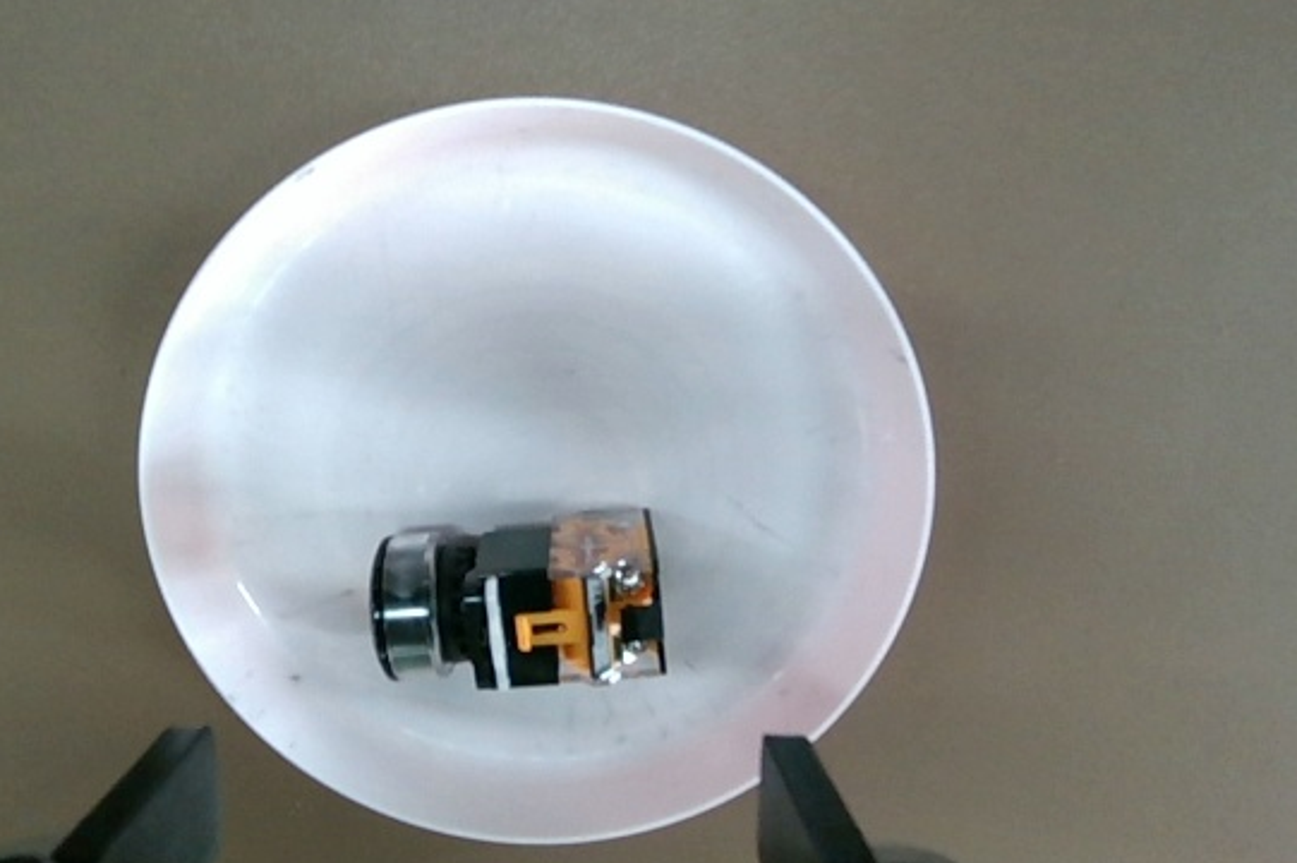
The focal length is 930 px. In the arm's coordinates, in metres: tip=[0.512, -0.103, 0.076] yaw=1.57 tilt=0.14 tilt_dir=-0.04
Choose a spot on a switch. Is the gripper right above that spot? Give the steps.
Switch: pixel (523, 607)
Spot straight below the gripper: (507, 639)
Error right in the image ~ 0.004 m
Error up in the image ~ 0.007 m
Image right, in the arm's axes = (cos(yaw), sin(yaw)) = (cos(1.57), sin(1.57)) = (0.001, 1.000)
Image up, in the arm's axes = (-sin(yaw), cos(yaw)) = (-1.000, 0.001)
Move = error right * image right + error up * image up = 0.004 * (0.001, 1.000) + 0.007 * (-1.000, 0.001) = (-0.007, 0.004) m
Goal = tip + move = (0.512, -0.103) + (-0.007, 0.004) = (0.505, -0.099) m
Distance to move = sqrt((-0.007)**2 + 0.004**2) = 0.008 m
Lined up (within 0.02 m)? 0.008 < 0.02, so yes
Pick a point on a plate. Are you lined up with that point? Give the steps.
Plate: pixel (531, 298)
Spot straight below the gripper: (507, 639)
Error right in the image ~ 0.007 m
Error up in the image ~ 0.071 m
Image right, in the arm's axes = (cos(yaw), sin(yaw)) = (cos(1.57), sin(1.57)) = (0.001, 1.000)
Image up, in the arm's axes = (-sin(yaw), cos(yaw)) = (-1.000, 0.001)
Move = error right * image right + error up * image up = 0.007 * (0.001, 1.000) + 0.071 * (-1.000, 0.001) = (-0.071, 0.007) m
Goal = tip + move = (0.512, -0.103) + (-0.071, 0.007) = (0.441, -0.096) m
Distance to move = sqrt((-0.071)**2 + 0.007**2) = 0.071 m
Lined up (within 0.02 m)? 0.071 >= 0.02, so no
